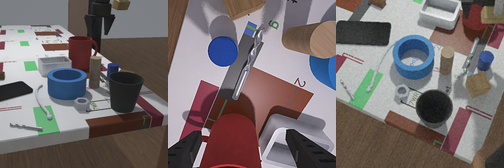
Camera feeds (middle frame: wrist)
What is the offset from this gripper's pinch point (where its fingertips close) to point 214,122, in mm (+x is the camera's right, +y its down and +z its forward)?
(-59, 31, 136)

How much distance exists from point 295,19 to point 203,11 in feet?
0.41

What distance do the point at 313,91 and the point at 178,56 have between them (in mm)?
220

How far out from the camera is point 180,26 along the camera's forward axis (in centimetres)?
92.0

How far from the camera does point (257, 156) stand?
0.17 meters

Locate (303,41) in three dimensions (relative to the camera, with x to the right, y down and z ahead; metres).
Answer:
(0.048, -0.040, 0.131)

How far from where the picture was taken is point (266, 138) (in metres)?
0.23

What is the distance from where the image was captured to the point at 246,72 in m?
0.20

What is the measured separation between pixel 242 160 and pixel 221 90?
4.29 inches

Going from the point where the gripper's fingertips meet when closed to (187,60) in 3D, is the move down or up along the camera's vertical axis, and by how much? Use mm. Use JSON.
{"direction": "up", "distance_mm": 71}

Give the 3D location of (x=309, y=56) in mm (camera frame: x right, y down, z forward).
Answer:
(86, -41, 212)

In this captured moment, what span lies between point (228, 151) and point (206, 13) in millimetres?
179

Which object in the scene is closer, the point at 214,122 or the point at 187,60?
the point at 187,60

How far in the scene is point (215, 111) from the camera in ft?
0.76

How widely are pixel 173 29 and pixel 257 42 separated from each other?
3.202 feet

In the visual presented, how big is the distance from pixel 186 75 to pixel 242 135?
124 millimetres

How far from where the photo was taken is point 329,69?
0.17 m

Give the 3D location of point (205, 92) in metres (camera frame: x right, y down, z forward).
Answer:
(-0.077, 0.013, 0.218)

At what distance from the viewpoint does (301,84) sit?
22.6 cm

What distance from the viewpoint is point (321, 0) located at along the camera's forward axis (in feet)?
0.62

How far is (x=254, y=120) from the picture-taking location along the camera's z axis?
0.793ft
